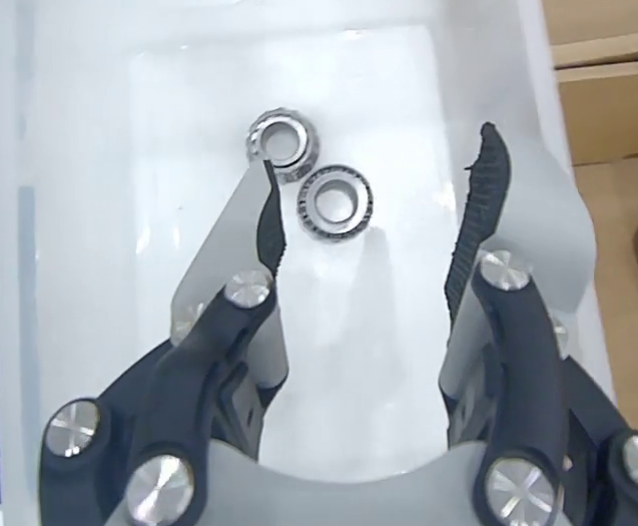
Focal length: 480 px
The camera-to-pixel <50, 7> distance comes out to 19.0 cm.
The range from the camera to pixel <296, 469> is 25.7 cm.
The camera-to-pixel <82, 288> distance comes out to 25.8 cm.
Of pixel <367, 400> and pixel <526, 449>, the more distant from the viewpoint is pixel <367, 400>.
